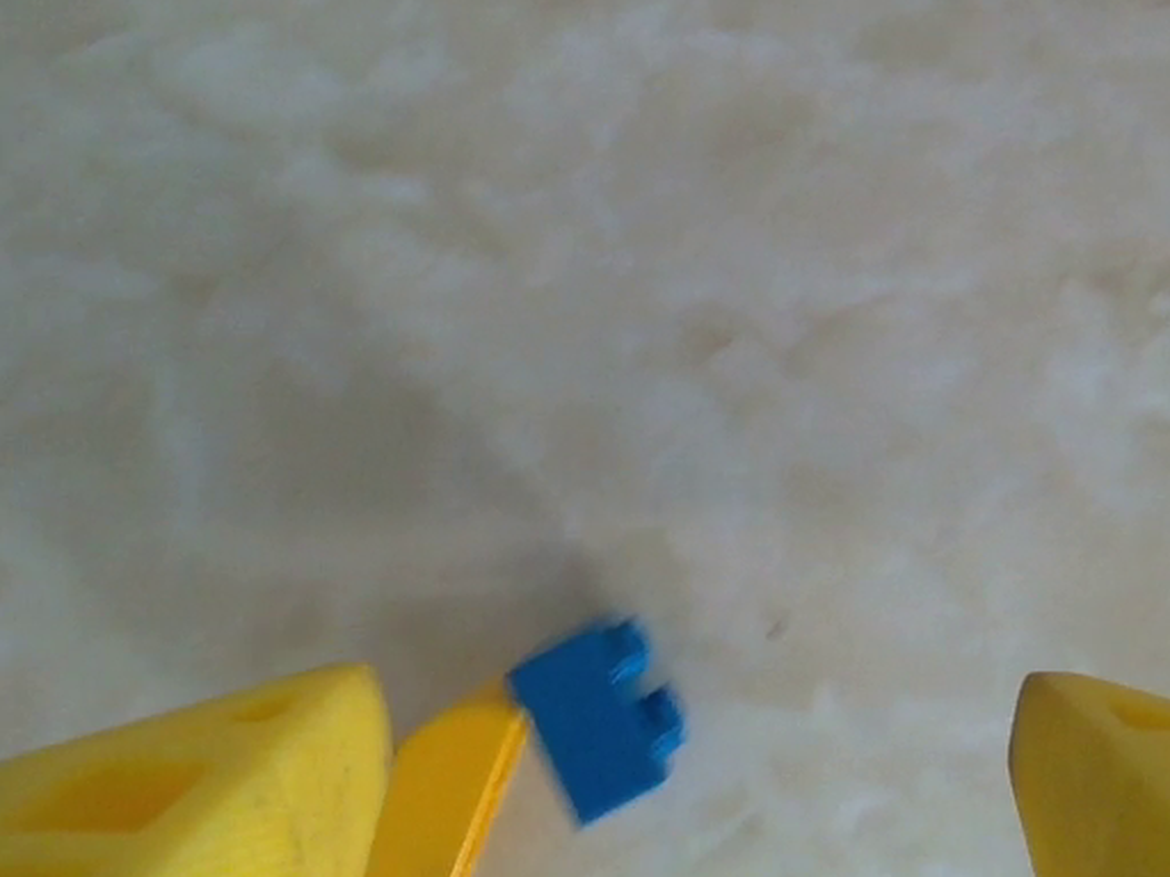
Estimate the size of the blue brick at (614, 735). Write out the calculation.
Actual size ≈ 3.2 cm
Edges: (564, 637), (644, 794)
Size in pixels = √((644 − 564)² + (794 − 637)²) = 176 px
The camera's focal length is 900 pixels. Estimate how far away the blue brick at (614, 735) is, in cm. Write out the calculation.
Distance = focal length × actual size / size in pixels = 900 × 3.2 / 176 = 16.4 cm
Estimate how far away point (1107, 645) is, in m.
0.201
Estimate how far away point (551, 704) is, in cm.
16.7
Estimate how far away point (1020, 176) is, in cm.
21.7
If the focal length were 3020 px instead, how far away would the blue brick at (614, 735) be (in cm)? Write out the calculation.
Distance = focal length × actual size / size in pixels = 3020 × 3.2 / 176 = 54.9 cm
